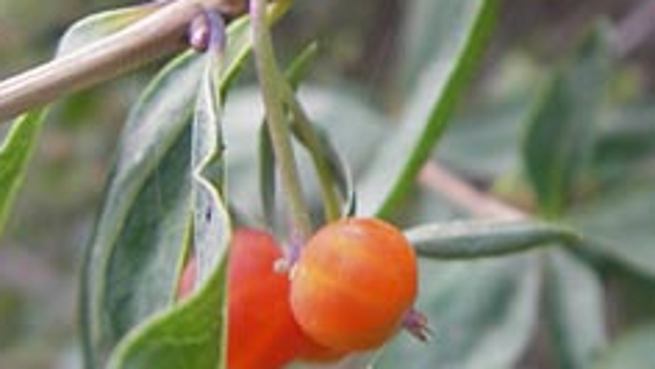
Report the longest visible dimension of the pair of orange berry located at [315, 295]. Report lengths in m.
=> 0.012 metres
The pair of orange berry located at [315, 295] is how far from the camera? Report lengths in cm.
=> 12.6 centimetres
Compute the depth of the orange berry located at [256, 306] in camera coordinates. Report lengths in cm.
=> 13.3 centimetres
